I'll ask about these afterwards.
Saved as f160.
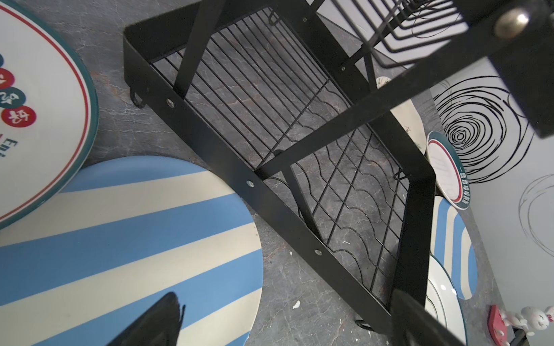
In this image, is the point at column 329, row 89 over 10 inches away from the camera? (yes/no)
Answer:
yes
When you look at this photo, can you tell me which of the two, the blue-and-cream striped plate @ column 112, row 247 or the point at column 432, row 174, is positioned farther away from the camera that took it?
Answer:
point at column 432, row 174
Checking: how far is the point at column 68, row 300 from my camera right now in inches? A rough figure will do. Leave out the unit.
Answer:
7
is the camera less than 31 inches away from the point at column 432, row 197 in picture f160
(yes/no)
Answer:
yes
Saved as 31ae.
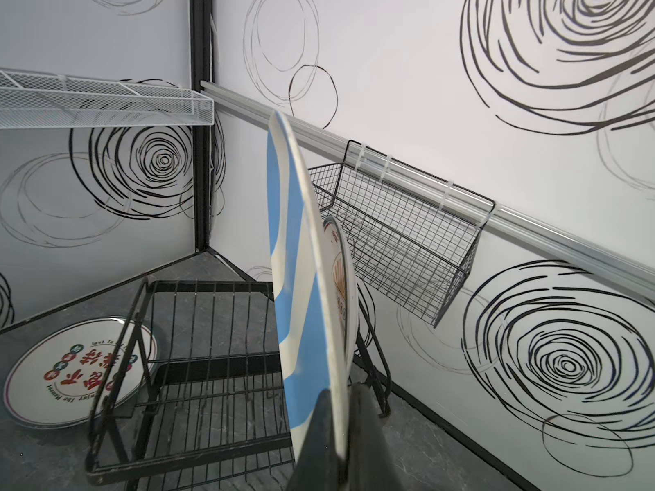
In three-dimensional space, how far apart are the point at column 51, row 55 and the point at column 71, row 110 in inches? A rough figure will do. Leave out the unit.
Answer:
4
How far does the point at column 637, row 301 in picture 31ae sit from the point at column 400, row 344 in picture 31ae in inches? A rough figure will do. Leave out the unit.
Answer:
15
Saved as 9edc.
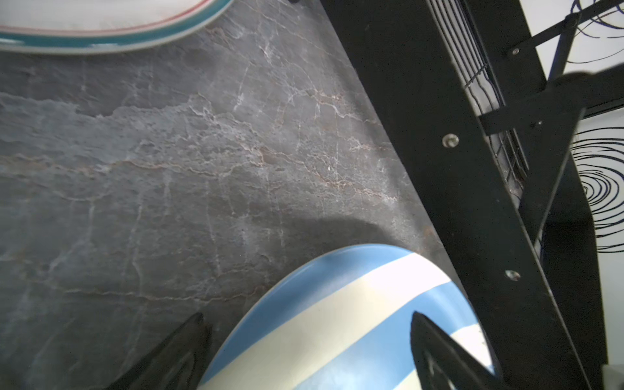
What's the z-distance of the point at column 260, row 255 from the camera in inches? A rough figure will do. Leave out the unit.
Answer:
5
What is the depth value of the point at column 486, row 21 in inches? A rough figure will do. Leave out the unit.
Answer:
11
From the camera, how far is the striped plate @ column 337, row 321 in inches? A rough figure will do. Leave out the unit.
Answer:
5
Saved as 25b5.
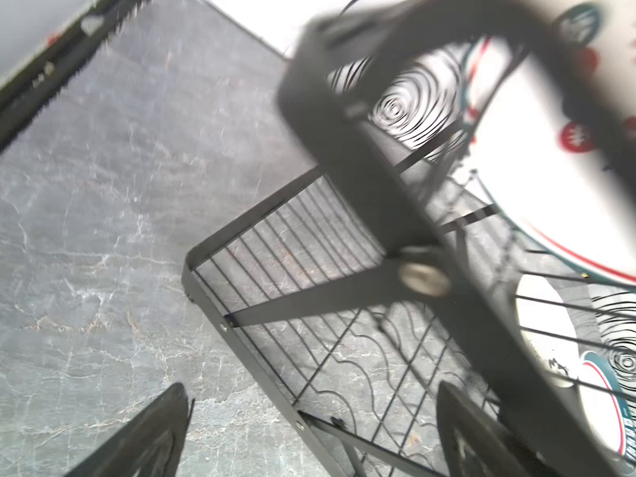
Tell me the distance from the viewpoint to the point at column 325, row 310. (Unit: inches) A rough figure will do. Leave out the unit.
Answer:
4
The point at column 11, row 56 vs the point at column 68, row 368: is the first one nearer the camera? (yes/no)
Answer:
no
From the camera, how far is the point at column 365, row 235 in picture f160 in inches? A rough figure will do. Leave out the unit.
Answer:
13
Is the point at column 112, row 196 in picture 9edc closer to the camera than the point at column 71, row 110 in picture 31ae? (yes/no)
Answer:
yes
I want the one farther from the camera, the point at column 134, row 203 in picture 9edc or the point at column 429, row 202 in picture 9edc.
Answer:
point at column 429, row 202 in picture 9edc
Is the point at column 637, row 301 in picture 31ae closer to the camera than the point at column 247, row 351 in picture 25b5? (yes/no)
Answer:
no
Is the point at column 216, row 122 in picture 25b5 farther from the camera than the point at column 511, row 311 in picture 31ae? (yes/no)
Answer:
no
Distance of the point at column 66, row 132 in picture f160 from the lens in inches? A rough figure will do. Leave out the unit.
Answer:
8
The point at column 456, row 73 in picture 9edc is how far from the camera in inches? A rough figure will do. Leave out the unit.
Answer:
4
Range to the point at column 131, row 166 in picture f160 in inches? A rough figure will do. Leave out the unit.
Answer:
9
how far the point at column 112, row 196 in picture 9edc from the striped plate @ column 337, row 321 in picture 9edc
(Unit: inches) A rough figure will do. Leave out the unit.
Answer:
5
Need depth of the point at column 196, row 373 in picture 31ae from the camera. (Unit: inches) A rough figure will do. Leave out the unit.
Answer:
19
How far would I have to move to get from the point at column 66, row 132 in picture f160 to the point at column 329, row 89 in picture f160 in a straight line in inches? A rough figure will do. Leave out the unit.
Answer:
14
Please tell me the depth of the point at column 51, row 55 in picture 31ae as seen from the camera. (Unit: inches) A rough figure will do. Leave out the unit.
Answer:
19
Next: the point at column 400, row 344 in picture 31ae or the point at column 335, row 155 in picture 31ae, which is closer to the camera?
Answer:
point at column 335, row 155 in picture 31ae
